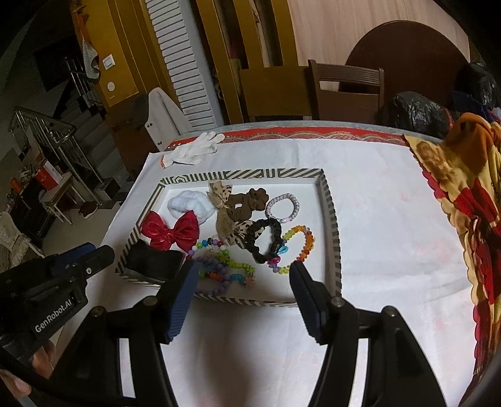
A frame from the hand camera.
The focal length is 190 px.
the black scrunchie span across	0.053 meters
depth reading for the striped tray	0.292 meters
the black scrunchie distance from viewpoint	0.290 meters
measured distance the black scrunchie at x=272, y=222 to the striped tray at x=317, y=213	0.076 meters
